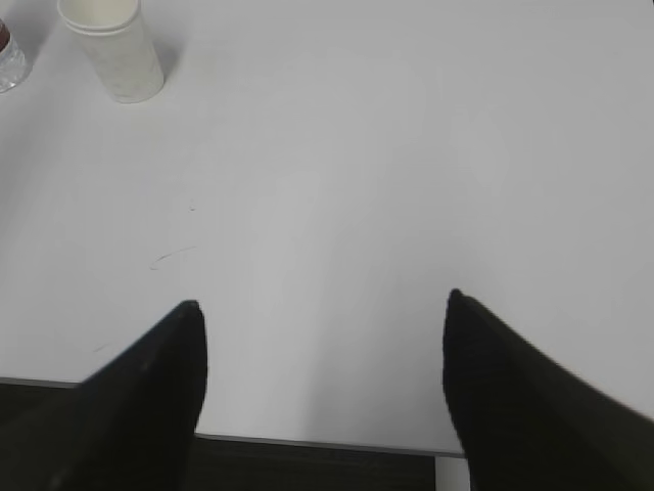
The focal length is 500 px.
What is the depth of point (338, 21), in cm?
52.8
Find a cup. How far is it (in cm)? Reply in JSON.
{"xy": [114, 47], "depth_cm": 41.2}
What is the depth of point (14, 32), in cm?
52.6
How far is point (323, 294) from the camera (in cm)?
36.1
